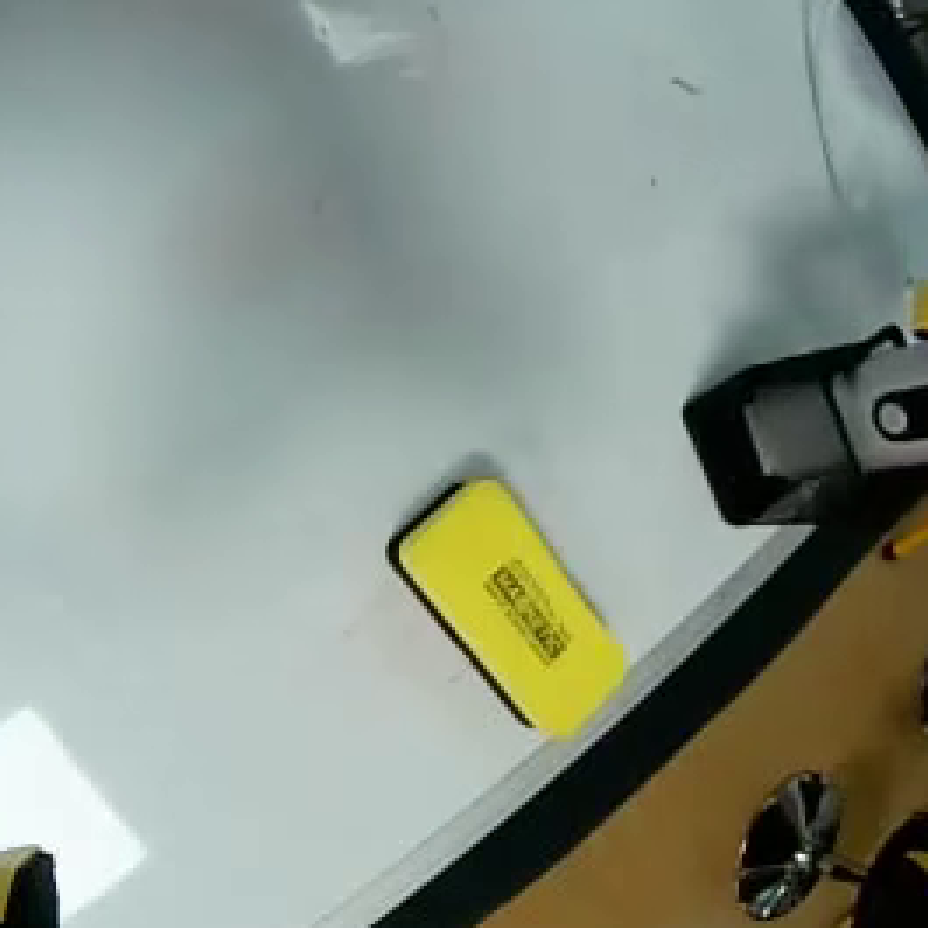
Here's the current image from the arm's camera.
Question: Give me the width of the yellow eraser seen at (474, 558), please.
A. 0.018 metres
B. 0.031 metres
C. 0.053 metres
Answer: C

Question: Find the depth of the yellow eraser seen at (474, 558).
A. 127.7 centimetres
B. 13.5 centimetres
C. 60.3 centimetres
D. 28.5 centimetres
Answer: D

